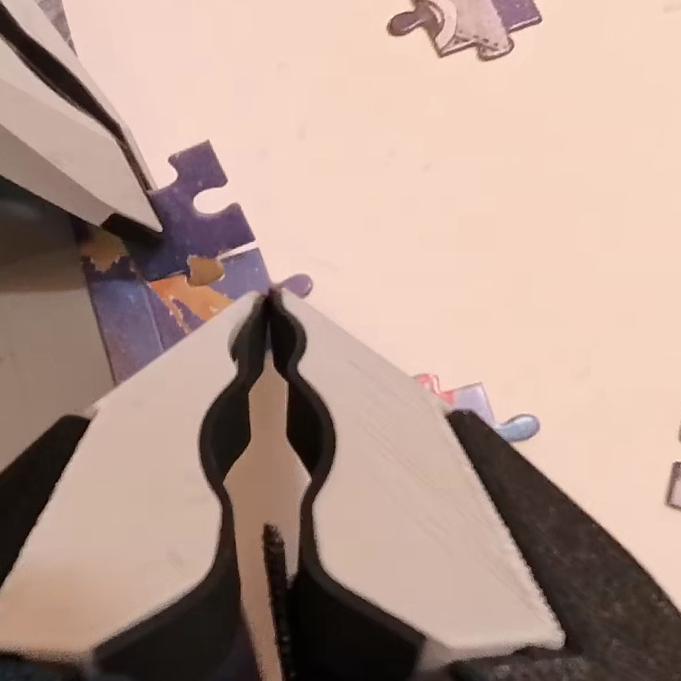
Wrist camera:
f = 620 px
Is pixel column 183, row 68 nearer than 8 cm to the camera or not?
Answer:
no
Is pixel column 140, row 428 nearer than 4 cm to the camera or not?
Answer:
no
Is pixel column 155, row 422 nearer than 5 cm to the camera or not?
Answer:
no
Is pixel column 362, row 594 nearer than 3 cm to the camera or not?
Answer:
no
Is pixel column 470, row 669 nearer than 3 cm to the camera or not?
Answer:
no
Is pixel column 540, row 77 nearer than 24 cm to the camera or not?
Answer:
yes
